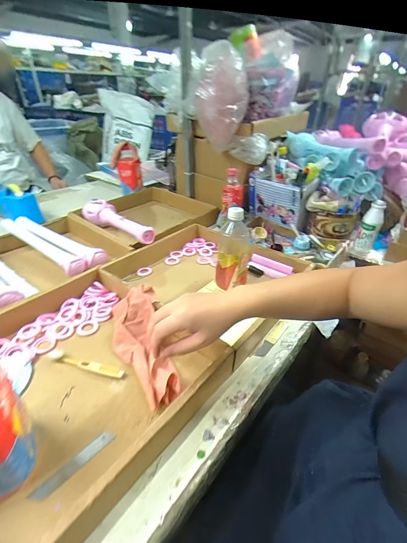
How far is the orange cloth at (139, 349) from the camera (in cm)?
46.9
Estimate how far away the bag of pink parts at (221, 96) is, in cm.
78.0
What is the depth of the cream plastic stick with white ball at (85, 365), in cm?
45.2
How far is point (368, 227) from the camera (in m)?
0.759
